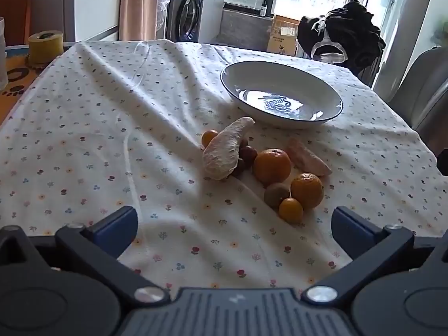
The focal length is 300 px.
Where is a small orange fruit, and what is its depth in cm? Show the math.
Location: (306, 188)
Edge pixels: (297, 200), (319, 178)
Span in the image = √((319 − 297)² + (200 − 178)²) = 31 px
Actual span ≈ 3.2 cm
Depth = focal length × actual span / span in the image = 300 × 3.2 / 31 = 31.0 cm
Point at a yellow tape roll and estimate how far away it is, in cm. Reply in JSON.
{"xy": [44, 45], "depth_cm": 48.5}
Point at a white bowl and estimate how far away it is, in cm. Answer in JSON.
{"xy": [279, 95], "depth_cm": 51.9}
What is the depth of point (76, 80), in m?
0.450
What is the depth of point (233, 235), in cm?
26.8
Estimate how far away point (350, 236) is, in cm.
11.2
